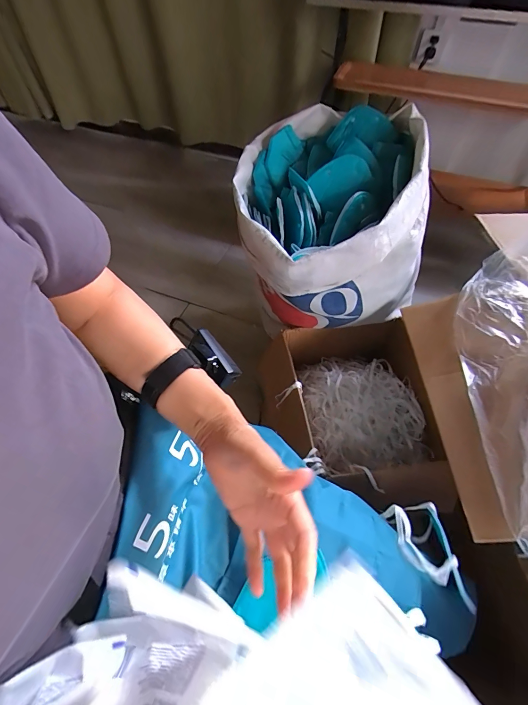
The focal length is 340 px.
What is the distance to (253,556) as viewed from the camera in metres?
0.319

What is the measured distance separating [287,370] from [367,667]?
0.924 meters

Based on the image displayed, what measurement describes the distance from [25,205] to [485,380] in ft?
1.961

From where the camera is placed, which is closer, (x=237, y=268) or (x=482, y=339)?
(x=482, y=339)

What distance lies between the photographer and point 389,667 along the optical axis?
0.565 feet

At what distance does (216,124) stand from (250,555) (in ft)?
5.504

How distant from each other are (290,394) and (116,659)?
513mm

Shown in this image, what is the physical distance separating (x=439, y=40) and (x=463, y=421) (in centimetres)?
129.9

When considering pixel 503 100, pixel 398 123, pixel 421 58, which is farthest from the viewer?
pixel 421 58

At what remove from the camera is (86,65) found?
4.893 feet

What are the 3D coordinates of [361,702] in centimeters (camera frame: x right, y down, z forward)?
(4.7, 16.8, 16.3)

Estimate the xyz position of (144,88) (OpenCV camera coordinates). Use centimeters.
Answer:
(-53.2, -117.8, 151.2)

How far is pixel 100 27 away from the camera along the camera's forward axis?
138.3 centimetres

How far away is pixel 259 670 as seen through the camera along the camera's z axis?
16.8cm

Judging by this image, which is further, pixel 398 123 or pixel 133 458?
pixel 398 123

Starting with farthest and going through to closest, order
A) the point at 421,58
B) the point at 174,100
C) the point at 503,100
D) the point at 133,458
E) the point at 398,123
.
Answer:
1. the point at 174,100
2. the point at 421,58
3. the point at 503,100
4. the point at 398,123
5. the point at 133,458

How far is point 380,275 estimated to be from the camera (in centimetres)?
61.7

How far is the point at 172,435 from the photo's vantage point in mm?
397

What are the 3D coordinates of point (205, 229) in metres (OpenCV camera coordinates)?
(-0.270, -0.567, 1.557)

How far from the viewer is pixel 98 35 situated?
4.582 ft

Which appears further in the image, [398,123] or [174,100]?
[174,100]

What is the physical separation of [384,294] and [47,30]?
71.15 inches

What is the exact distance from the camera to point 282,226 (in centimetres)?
58.1
